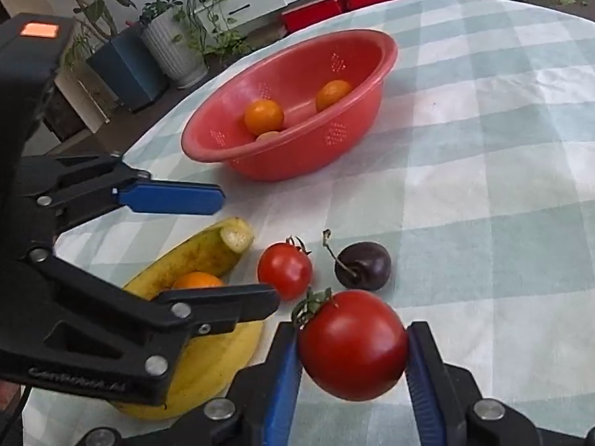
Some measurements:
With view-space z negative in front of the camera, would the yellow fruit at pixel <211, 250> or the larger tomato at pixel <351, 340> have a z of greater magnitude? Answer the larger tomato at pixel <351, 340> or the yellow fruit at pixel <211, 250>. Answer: the yellow fruit
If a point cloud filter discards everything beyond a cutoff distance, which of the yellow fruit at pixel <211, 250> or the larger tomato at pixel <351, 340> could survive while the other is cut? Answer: the larger tomato
